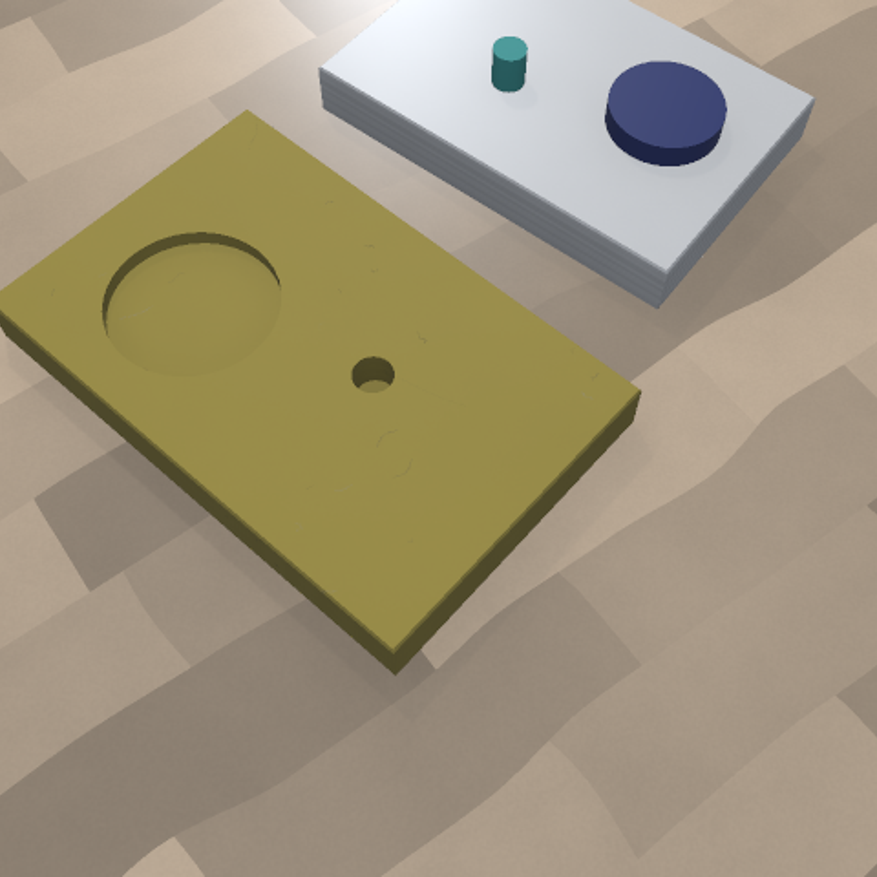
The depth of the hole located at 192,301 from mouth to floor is 0.004 m.
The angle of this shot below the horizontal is 61 degrees.
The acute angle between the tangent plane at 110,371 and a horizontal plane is 0 degrees.
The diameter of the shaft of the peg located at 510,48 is 0.008 m.
